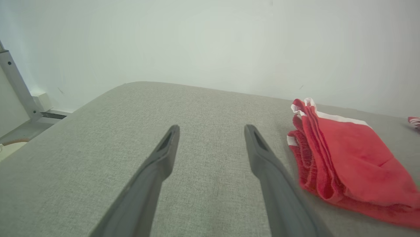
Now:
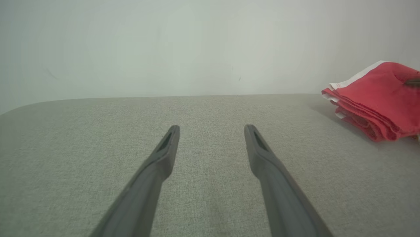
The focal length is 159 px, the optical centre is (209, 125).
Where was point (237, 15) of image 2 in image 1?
[314, 29]
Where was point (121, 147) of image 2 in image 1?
[216, 120]
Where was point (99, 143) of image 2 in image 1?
[201, 115]
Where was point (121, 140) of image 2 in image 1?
[215, 116]
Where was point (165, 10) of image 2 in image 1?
[251, 20]
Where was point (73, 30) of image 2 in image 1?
[176, 30]
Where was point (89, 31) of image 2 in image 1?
[187, 32]
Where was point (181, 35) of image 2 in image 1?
[259, 42]
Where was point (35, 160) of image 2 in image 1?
[161, 117]
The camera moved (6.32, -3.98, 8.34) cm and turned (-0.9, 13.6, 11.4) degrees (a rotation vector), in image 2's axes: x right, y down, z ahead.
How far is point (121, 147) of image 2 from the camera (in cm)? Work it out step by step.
Same point in image 1: (216, 120)
Lens distortion: small
Without the rotation = (216, 120) rotated by (0.9, -13.6, -11.4) degrees = (177, 120)
Shift in x = 177 - 121 = 56 px
Pixels from centre = 177 - 209 = -32 px
Depth = (focal length * move right - pixels from centre * move ahead) / shift = (159 * 6.32 - (-32) * 8.34) / 56 = (1004.88 - (-266.88)) / 56 = 1271.76 / 56 = 22.7 cm
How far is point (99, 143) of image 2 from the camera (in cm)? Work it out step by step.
Same point in image 1: (201, 115)
Lens distortion: small
Without the rotation = (201, 115) rotated by (0.9, -13.6, -11.4) degrees = (160, 118)
Shift in x = 160 - 99 = 61 px
Pixels from centre = 160 - 209 = -49 px
Depth = (focal length * move right - pixels from centre * move ahead) / shift = (159 * 6.32 - (-49) * 8.34) / 61 = (1004.88 - (-408.66)) / 61 = 1413.54 / 61 = 23.2 cm
